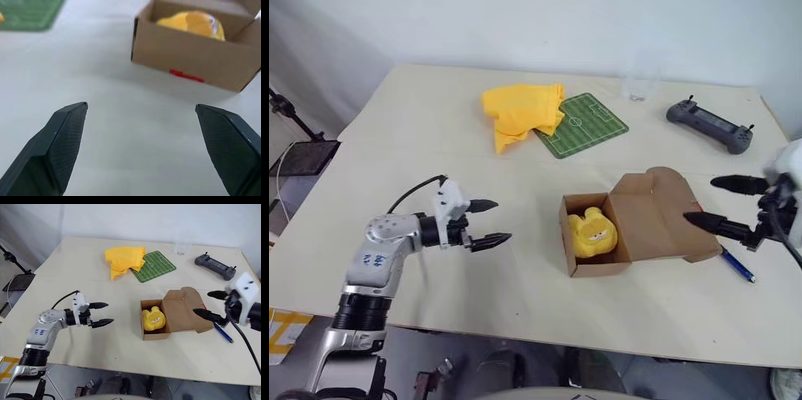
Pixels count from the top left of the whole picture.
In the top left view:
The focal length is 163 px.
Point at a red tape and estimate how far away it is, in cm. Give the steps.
Position in the image: (186, 76)
Edges: (169, 71), (203, 80)
Size in the image = √((203 − 169)² + (80 − 71)²) = 35 px
Actual size ≈ 4.7 cm
Depth = focal length × actual size ÷ size in the image = 163 × 4.7 ÷ 35 = 21.9 cm
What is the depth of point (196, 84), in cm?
20.4
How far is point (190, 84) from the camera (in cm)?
20.2
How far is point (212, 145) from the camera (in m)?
0.083
